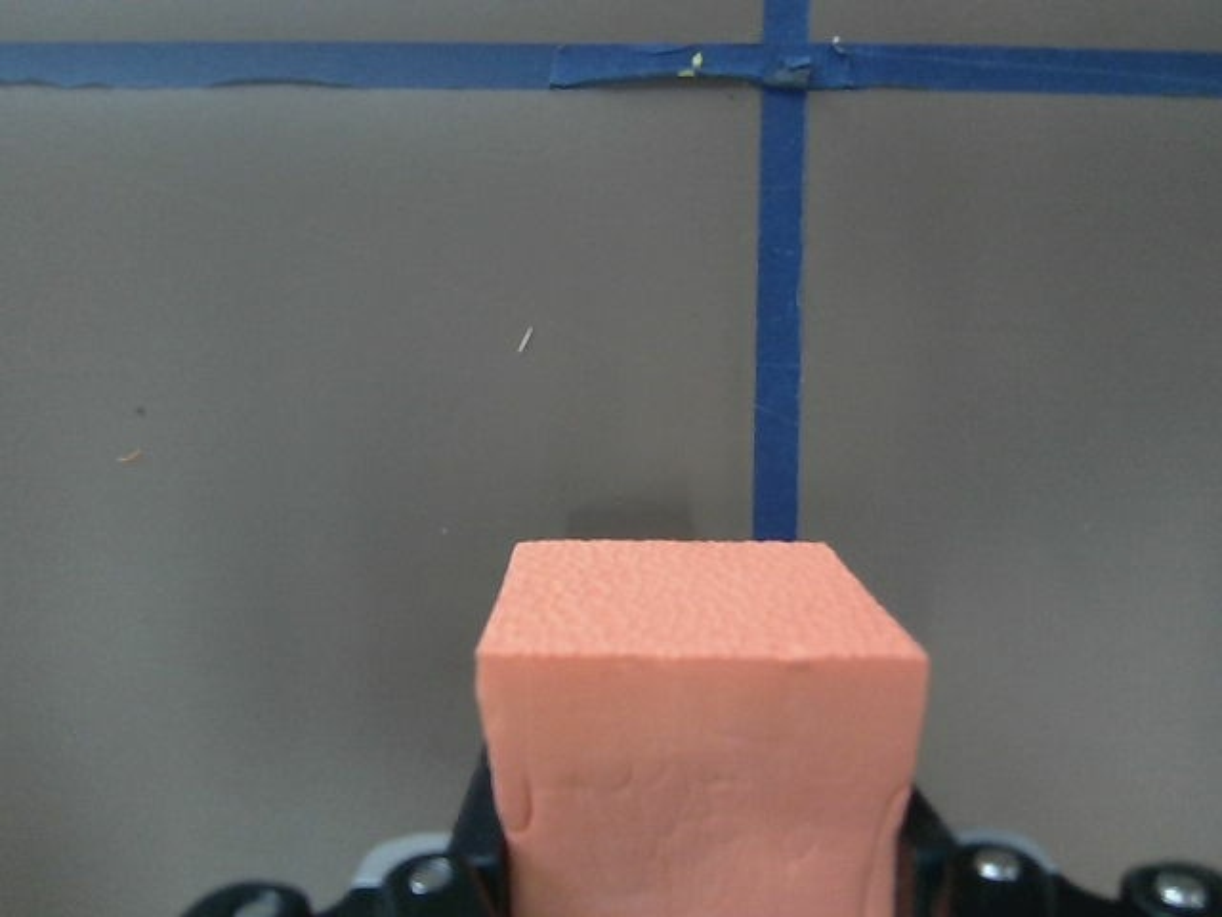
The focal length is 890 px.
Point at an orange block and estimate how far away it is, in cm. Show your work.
Position in the image: (701, 707)
Endpoints: (484, 728), (919, 728)
Size in pixels = 919 - 484 = 435 px
Real size ≈ 5.9 cm
Distance from the camera = focal length * real size / size in pixels = 890 * 5.9 / 435 = 12.1 cm
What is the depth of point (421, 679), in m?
0.195
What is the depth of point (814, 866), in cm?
12.1
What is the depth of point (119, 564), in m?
0.193
